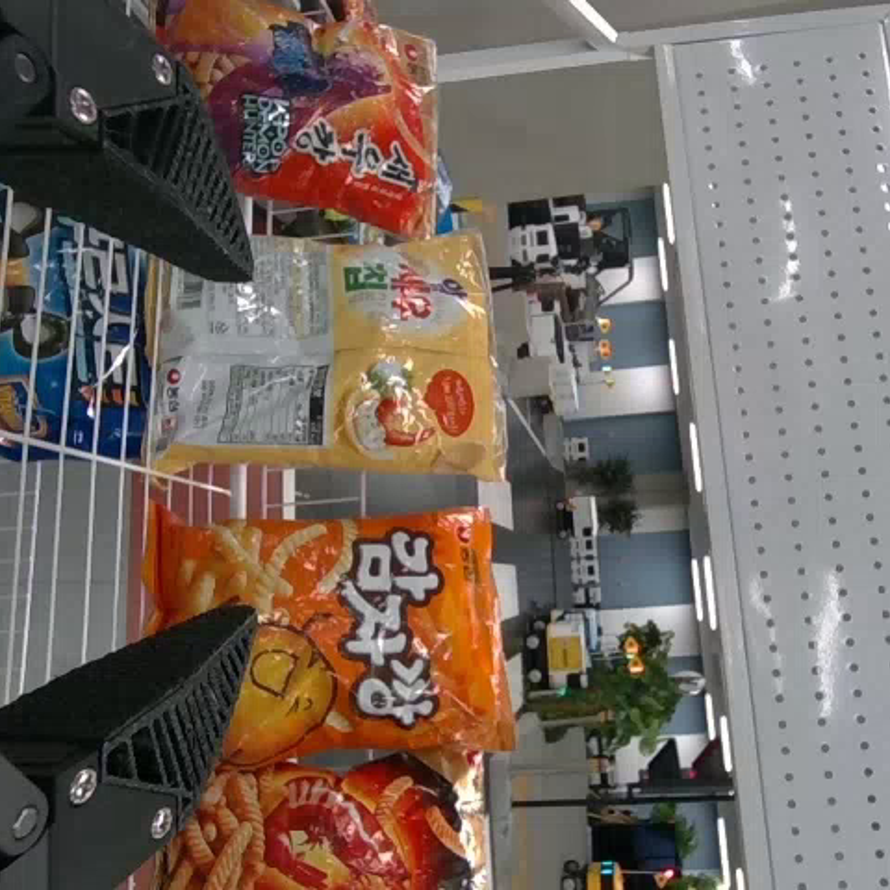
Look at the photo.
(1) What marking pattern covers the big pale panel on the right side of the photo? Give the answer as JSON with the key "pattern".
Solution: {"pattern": "rows of small round holes"}
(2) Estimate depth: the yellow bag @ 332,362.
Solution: ~47 cm
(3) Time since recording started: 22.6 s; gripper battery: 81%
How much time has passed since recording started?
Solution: It has been 22.6 seconds since recording started.
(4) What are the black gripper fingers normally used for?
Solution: Grasping and holding objects
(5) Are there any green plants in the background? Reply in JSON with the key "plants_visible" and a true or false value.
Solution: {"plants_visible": true}
